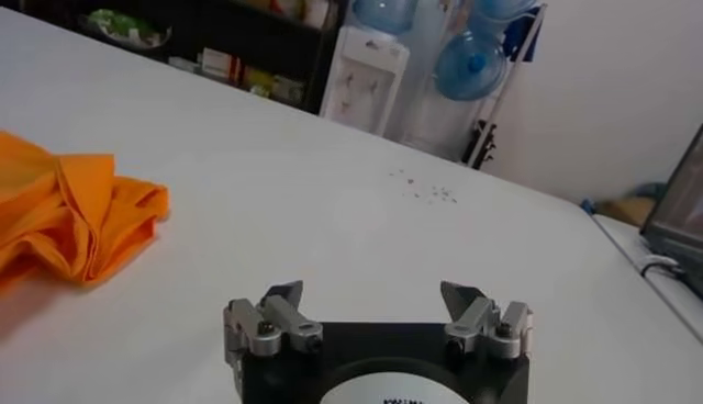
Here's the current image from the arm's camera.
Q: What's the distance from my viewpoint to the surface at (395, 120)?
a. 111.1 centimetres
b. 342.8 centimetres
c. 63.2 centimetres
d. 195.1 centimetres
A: d
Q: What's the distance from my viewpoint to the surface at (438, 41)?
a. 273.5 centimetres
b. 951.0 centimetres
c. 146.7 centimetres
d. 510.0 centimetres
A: c
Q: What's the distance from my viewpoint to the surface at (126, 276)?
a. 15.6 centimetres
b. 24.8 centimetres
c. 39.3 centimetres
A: b
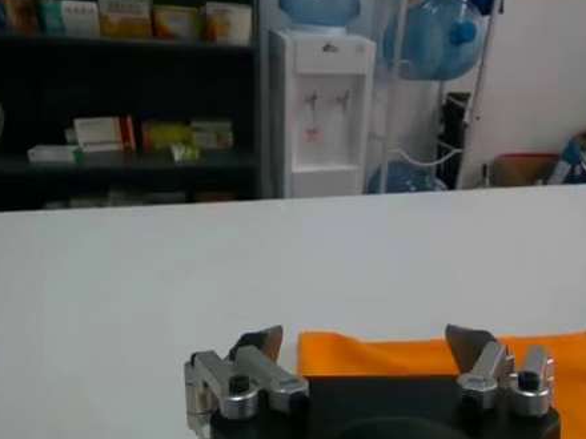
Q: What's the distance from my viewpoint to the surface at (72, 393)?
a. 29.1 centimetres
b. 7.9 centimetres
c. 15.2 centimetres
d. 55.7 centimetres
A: a
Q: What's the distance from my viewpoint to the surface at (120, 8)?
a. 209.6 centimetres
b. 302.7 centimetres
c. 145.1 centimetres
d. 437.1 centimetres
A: c
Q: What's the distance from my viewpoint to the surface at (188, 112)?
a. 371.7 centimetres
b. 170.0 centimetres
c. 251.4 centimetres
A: b
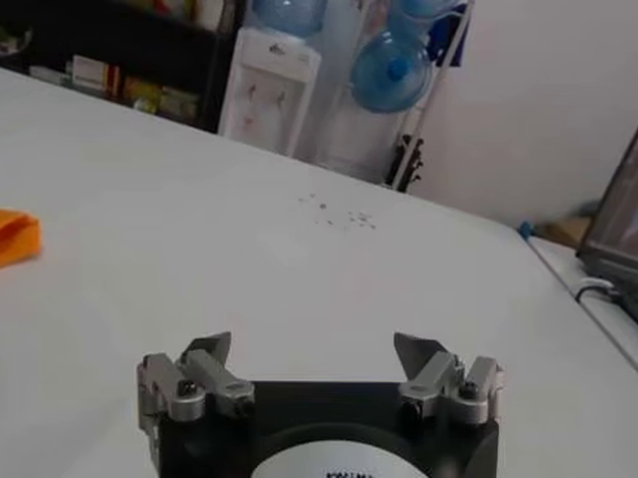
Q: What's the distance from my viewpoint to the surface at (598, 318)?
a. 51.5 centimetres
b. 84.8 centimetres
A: a
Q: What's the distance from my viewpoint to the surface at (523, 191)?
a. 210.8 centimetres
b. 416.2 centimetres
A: a
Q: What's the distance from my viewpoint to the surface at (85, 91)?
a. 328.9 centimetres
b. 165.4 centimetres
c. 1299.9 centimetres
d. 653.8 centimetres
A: b
